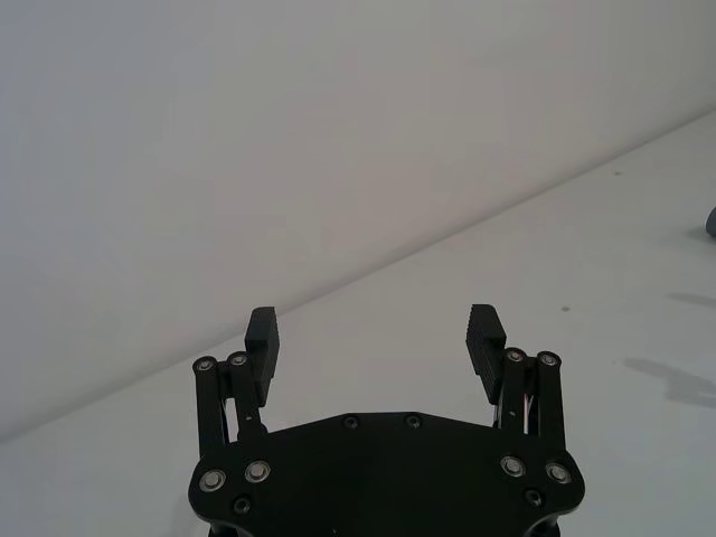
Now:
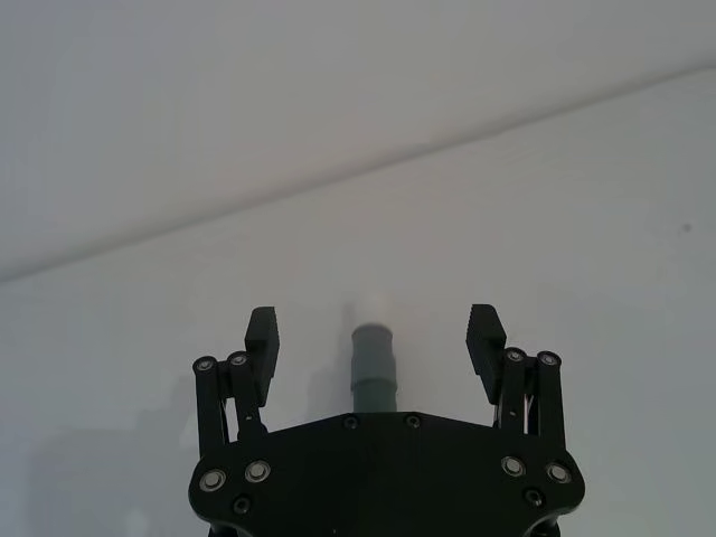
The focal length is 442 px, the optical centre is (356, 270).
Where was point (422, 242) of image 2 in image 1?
[317, 368]
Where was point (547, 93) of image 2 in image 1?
[420, 225]
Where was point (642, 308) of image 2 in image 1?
hidden
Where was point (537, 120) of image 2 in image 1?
[419, 247]
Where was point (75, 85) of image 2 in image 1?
out of view
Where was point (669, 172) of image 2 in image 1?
[531, 270]
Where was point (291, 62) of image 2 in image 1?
[184, 233]
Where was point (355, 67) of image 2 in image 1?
[241, 229]
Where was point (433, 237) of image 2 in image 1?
[328, 362]
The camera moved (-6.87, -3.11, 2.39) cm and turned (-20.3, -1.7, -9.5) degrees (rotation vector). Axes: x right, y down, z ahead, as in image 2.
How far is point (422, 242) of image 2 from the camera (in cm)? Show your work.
In image 1: (317, 368)
Lens distortion: small
Without the rotation = (317, 368) rotated by (20.3, 1.7, 9.5) degrees = (328, 204)
Disparity in x = 328 - 422 = -94 px
Pixels from centre = 328 - 356 = -28 px
Depth = (focal length * move right - pixels from centre * move ahead) / disparity = (442 * (-6.87) - (-28) * 2.39) / (-94) = (-3036.54 - (-66.92)) / (-94) = -2969.62 / (-94) = 31.6 cm
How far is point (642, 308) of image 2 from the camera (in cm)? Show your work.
In image 1: hidden, so can't triangulate
Depth ~ 27.3 cm
